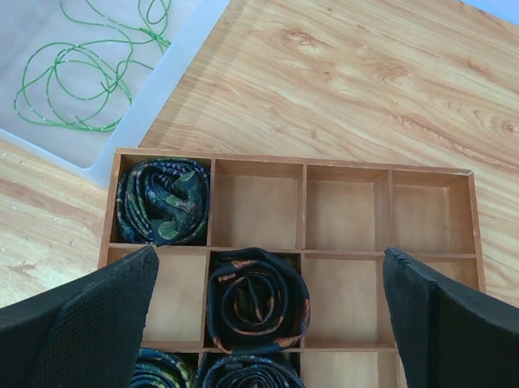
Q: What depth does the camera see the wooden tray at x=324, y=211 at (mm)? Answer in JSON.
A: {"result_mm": 394}
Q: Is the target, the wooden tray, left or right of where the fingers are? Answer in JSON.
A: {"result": "right"}
